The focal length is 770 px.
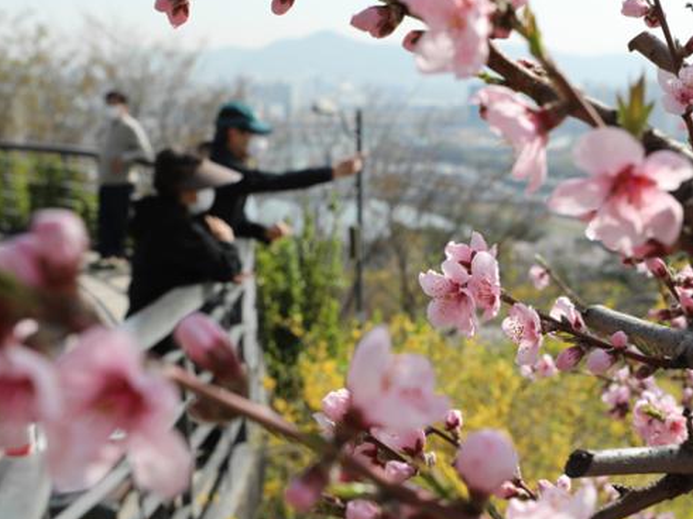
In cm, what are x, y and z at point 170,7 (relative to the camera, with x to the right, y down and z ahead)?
(-23, -33, 102)

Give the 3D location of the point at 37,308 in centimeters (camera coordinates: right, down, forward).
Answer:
(-15, 2, 38)

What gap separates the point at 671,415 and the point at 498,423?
4152 millimetres

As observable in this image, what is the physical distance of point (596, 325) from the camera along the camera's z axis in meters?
1.19

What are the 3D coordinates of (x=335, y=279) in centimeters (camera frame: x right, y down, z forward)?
(-10, 18, 677)

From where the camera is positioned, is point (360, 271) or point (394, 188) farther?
point (394, 188)

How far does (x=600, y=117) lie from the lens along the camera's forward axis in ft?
1.85

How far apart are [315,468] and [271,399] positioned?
5342 mm

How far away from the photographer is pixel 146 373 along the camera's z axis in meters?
0.38

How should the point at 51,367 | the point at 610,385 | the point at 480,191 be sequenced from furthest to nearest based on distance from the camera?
1. the point at 480,191
2. the point at 610,385
3. the point at 51,367

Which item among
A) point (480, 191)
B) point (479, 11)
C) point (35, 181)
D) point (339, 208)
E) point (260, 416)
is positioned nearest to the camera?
point (260, 416)

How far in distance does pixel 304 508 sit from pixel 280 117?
1985cm

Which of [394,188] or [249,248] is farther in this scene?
[394,188]

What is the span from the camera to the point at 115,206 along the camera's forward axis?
7303mm

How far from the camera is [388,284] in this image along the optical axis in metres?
12.9

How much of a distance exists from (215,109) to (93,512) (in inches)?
672

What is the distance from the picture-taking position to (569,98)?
55cm

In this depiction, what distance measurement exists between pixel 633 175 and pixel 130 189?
23.5ft

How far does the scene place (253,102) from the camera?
21352 millimetres

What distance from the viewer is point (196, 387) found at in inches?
15.7

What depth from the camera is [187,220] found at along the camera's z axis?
10.5ft

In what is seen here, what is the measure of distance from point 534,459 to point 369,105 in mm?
12569

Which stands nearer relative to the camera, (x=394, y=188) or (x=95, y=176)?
(x=95, y=176)
